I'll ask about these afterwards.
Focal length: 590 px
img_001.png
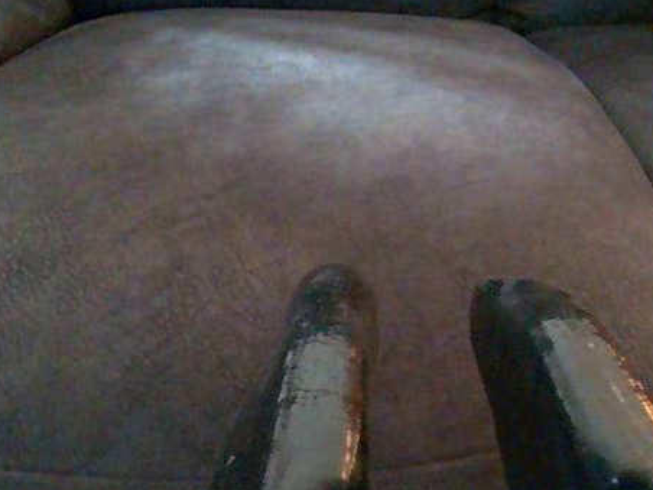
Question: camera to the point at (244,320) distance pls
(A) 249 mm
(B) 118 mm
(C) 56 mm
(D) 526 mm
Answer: A

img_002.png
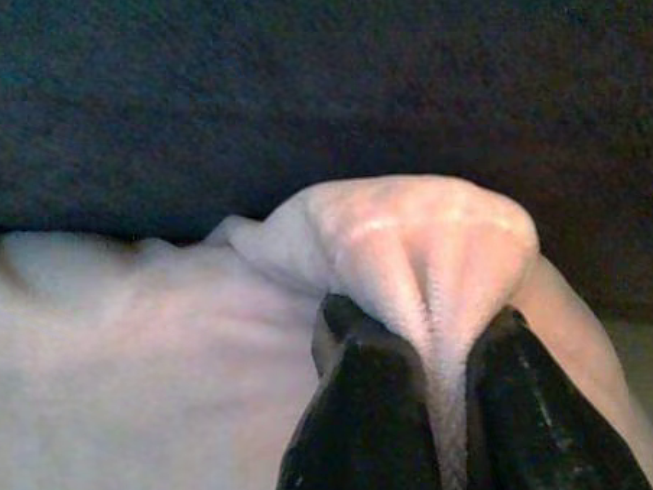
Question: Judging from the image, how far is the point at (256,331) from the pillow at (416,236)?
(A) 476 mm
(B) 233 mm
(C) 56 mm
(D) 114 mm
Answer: C

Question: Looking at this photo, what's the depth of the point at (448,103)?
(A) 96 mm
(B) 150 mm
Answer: A

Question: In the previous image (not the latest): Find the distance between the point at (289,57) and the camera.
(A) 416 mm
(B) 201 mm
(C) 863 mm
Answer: A

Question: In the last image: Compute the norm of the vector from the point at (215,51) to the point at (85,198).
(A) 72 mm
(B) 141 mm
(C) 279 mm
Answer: A

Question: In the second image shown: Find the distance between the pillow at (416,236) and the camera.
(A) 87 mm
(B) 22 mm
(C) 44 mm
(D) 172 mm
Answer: A

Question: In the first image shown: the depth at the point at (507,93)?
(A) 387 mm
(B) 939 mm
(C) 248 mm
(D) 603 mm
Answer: A

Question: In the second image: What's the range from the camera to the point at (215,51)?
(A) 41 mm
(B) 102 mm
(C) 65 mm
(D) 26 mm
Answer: B

